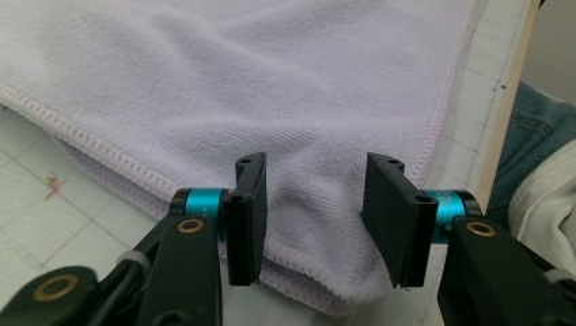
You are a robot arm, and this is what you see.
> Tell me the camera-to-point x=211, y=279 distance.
53 mm
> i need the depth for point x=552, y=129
269 mm
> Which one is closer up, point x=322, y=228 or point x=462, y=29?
point x=322, y=228
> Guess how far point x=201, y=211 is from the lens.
78 mm
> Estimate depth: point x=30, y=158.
121 mm
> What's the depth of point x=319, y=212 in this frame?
117 mm
